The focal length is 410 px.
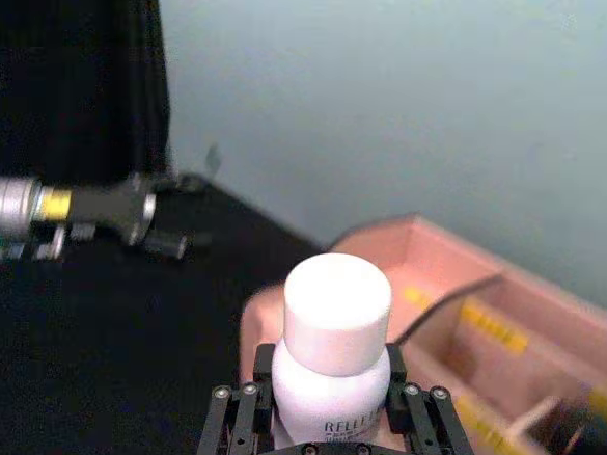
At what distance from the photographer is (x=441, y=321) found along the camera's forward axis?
0.29 meters

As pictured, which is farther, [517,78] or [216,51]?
[216,51]

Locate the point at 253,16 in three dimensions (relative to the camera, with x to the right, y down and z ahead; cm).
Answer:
(-8.0, -34.0, 65.7)

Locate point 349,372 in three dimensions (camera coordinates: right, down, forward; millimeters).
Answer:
(14, 44, 123)

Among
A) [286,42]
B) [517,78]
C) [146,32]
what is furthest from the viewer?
[146,32]

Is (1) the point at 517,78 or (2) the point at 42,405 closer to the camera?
(2) the point at 42,405

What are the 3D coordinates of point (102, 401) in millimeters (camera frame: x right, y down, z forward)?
(-172, 149, 347)

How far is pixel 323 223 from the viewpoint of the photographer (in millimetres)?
636

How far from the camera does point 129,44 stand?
89.1 cm

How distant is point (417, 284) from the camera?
1.311ft

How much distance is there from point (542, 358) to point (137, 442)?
30.0 centimetres

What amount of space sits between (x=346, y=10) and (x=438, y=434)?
0.51m

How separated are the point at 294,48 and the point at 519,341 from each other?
0.50 metres

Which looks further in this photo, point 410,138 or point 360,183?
point 360,183

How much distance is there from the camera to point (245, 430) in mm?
117

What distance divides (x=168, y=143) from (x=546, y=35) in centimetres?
88.0

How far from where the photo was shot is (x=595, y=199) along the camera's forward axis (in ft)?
1.12

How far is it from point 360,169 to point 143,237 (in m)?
0.30

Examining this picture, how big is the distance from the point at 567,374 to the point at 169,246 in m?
0.31

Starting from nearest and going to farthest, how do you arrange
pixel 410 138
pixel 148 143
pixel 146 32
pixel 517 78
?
1. pixel 517 78
2. pixel 410 138
3. pixel 146 32
4. pixel 148 143

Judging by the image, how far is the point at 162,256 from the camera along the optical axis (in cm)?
36.7

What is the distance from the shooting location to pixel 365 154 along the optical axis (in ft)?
1.76

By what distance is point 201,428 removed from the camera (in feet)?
1.09
